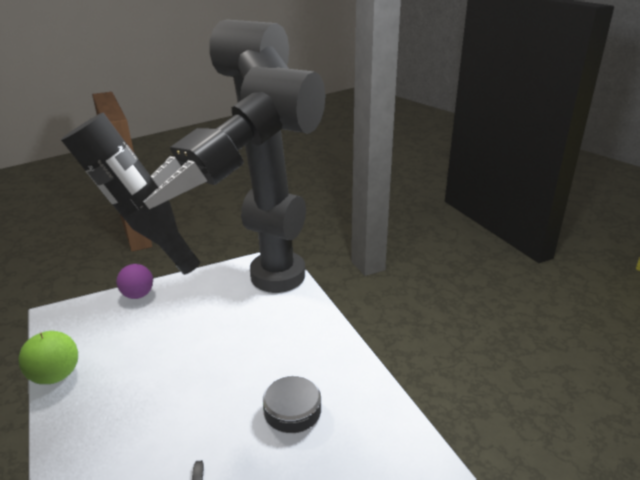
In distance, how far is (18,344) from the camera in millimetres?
1992

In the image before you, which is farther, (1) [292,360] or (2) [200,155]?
(1) [292,360]

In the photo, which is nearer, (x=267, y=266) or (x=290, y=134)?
(x=267, y=266)

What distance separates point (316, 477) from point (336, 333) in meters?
0.287

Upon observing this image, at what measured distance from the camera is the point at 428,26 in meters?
4.258

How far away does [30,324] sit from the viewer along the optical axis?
98.2 centimetres

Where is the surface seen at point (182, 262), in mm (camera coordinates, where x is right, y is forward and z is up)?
(-187, 738, -31)

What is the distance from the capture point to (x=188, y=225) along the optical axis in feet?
9.072

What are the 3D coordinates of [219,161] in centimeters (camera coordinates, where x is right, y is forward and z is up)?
(-12.7, 68.4, 9.9)

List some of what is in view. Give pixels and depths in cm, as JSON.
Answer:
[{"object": "bottle", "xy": [128, 187], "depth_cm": 66.9}, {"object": "ball", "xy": [134, 281], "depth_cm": 100.5}]

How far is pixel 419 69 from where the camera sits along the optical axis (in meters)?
4.470

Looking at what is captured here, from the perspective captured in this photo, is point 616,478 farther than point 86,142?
Yes

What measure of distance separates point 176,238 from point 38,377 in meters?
0.323

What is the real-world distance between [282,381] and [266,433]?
0.252 feet

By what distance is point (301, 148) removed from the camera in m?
3.692

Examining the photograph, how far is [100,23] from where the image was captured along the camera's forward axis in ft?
11.429

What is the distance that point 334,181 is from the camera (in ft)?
10.540

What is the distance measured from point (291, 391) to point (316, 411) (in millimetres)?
48
